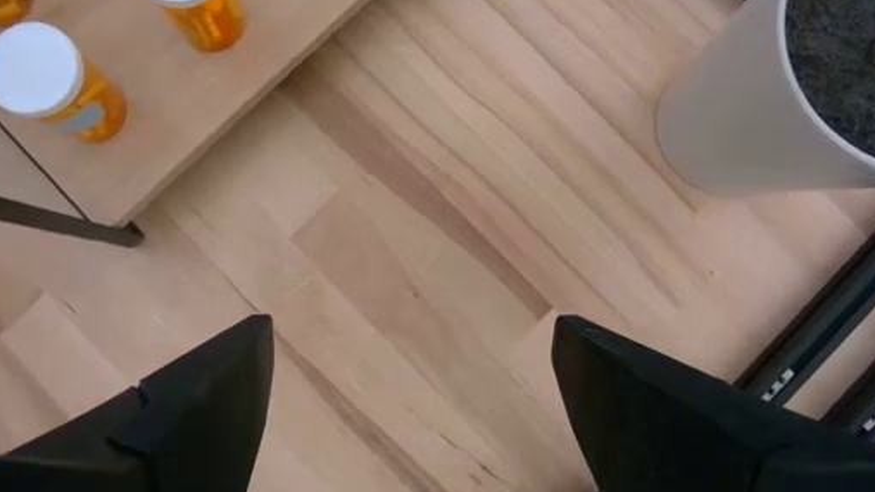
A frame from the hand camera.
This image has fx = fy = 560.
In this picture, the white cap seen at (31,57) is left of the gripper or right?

Relative to the end effector, the white cap seen at (31,57) falls on the left.

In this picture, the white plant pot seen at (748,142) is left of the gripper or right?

Relative to the end effector, the white plant pot seen at (748,142) falls on the right.

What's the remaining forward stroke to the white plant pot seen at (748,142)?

For the fingertips to be even with the white plant pot seen at (748,142), the arm must advance 0.190m.

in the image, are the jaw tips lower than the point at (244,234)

Yes.

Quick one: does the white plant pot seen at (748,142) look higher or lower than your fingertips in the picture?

The white plant pot seen at (748,142) is higher in the picture.

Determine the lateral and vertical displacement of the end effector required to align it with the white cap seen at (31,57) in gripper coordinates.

The alignment correction needed for the white cap seen at (31,57) in gripper coordinates is 0.170m to the left and 0.043m up.

